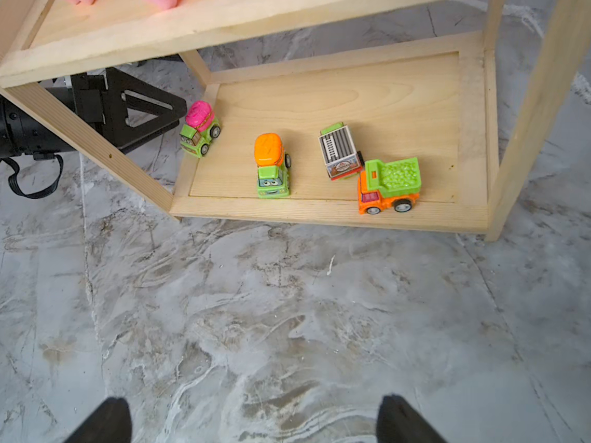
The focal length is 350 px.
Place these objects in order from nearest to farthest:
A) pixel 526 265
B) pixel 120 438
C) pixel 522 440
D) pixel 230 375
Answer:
pixel 120 438 < pixel 522 440 < pixel 526 265 < pixel 230 375

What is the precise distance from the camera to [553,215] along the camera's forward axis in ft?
0.918

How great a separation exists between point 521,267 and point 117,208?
419 mm

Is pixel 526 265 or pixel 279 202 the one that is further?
pixel 279 202

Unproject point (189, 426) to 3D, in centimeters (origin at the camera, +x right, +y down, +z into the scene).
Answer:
(-9.3, 16.4, 29.5)

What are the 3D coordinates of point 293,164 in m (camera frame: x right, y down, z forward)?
(-0.004, -0.052, 0.339)

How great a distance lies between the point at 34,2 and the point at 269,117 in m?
0.218

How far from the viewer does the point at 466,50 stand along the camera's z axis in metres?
0.327

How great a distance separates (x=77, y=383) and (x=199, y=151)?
0.859 ft

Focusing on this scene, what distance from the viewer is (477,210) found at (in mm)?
273

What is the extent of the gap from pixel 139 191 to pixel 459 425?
0.313m

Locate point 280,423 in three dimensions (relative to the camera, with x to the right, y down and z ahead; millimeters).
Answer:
(-13, 147, 276)

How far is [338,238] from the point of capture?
1.051 feet

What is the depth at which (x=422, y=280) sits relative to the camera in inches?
11.31

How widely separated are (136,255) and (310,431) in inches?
9.83

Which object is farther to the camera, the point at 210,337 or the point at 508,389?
the point at 210,337

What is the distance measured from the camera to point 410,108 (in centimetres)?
32.4

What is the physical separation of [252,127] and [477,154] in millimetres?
209

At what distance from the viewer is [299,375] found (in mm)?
286

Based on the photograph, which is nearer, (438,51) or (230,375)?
(230,375)

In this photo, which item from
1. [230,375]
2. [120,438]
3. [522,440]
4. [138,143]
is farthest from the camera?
[138,143]

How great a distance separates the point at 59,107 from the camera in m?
0.253

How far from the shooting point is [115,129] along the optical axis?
11.69 inches
